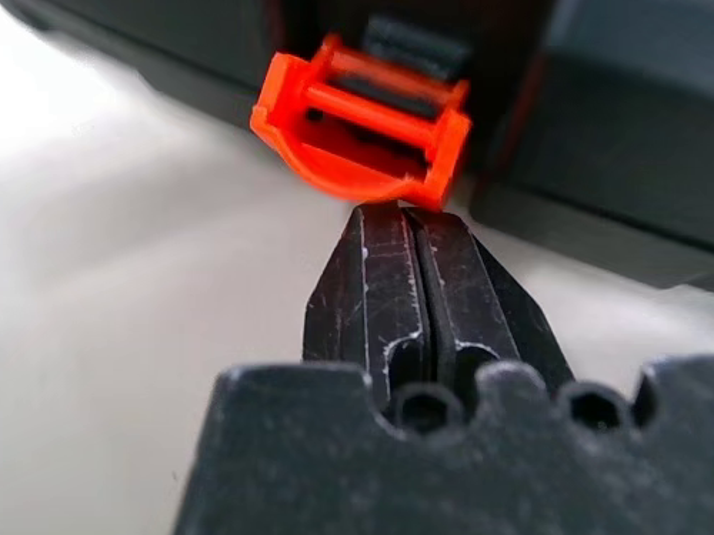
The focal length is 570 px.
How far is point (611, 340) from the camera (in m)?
0.10
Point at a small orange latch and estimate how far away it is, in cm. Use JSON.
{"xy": [361, 126], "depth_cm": 8.3}
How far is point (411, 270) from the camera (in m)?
0.07
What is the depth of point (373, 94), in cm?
7.9
